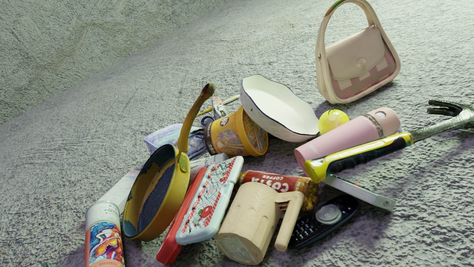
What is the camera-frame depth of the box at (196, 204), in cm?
61.3
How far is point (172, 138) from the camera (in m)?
0.836
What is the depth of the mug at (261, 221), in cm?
53.4
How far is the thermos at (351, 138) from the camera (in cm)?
64.0
